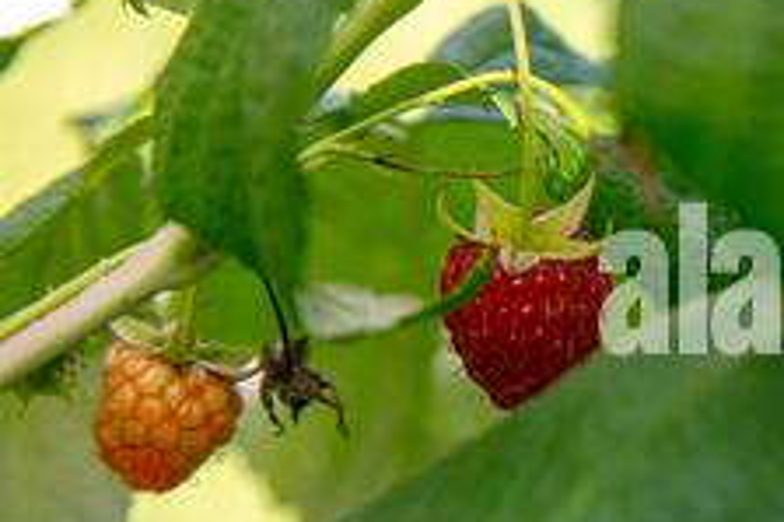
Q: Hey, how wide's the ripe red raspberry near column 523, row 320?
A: 0.016 m
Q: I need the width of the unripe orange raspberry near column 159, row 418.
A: 0.014 m
